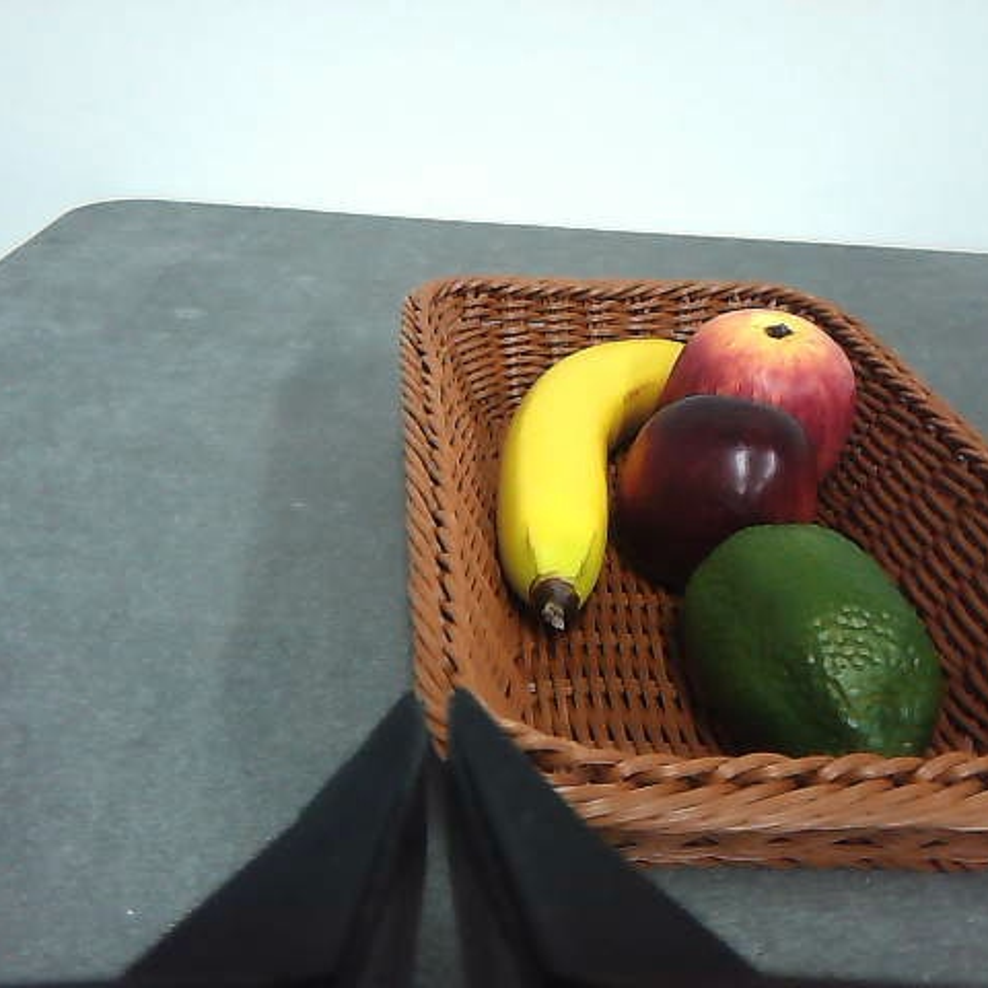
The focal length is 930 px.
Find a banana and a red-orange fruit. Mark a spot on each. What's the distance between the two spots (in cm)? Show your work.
Banana: at (562, 470), depth ≈ 31.3 cm
Red-orange fruit: at (766, 365), depth ≈ 33.2 cm
Gap in the image plane ≈ 8.4 cm
Depth gap = 33.2 - 31.3 = 1.9 cm
Total distance = √(gap in the image plane² + depth gap²) = √(8.4² + 1.9²) = 8.6 cm
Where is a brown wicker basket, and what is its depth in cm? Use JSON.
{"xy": [445, 534], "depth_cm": 25.5}
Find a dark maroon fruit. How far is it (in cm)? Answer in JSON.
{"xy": [715, 470], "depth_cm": 29.2}
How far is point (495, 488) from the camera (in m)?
0.36
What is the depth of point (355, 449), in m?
0.41
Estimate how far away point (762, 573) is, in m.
0.26
